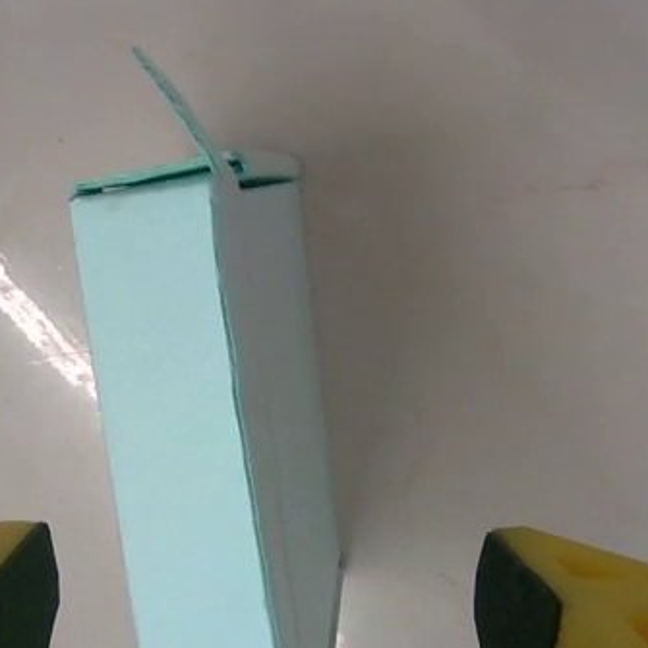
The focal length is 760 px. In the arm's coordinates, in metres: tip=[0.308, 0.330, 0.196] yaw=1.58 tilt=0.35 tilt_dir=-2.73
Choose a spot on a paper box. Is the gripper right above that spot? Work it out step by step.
Paper box: at (213, 463)
Where the gripper would land: (337, 311)
Error right in the picture ~ -0.023 m
Error up in the picture ~ -0.018 m
Picture right, in the arm's axes = (cos(yaw), sin(yaw)) = (cos(1.58), sin(1.58)) = (-0.009, 1.000)
Picture up, in the arm's axes = (-sin(yaw), cos(yaw)) = (-1.000, -0.009)
Move = error right * picture right + error up * picture up = -0.023 * (-0.009, 1.000) + (-0.018) * (-1.000, -0.009) = (0.018, -0.023) m
Target = tip + move = (0.308, 0.330) + (0.018, -0.023) = (0.326, 0.307) m
Length of the move = sqrt(0.018**2 + (-0.023)**2) = 0.029 m
Lined up (within 0.02 m)? 0.029 >= 0.02, so no
